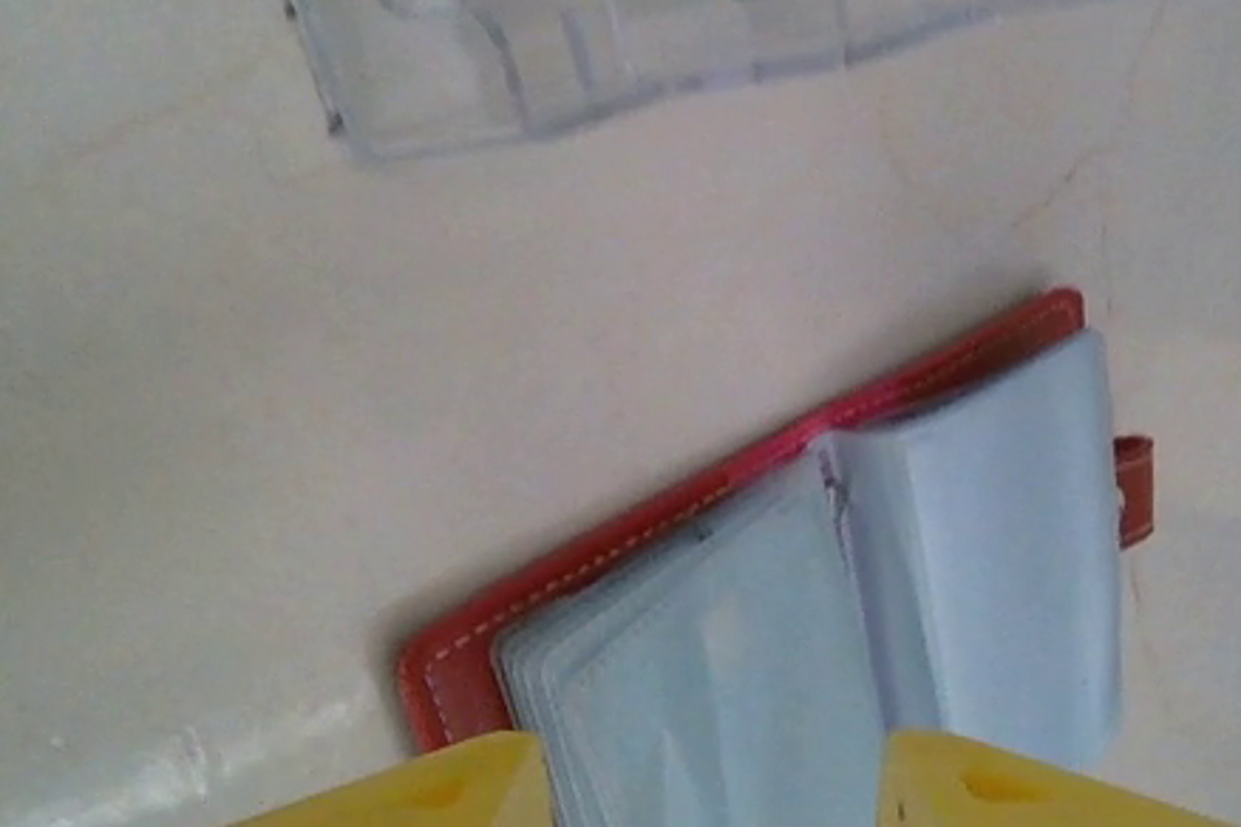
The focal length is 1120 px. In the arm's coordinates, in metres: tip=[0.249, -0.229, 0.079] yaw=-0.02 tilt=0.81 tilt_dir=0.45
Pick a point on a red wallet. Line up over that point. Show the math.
Red wallet: at (451, 698)
Going straight down, the gripper lands at: (370, 611)
Gap right in the image ≈ 0.009 m
Gap up in the image ≈ -0.013 m
Image right, in the arm's axes = (cos(yaw), sin(yaw)) = (cos(-0.02), sin(-0.02)) = (1.000, -0.020)
Image up, in the arm's axes = (-sin(yaw), cos(yaw)) = (0.020, 1.000)
Move = gap right · image right + gap up · image up = 0.009 · (1.000, -0.020) + (-0.013) · (0.020, 1.000) = (0.009, -0.013) m
New position = tip + move = (0.249, -0.229) + (0.009, -0.013) = (0.258, -0.242) m
Length of the move = √(0.009² + (-0.013)²) = 0.016 m
Lined up before the move (within 0.02 m)? 0.016 < 0.02, so yes
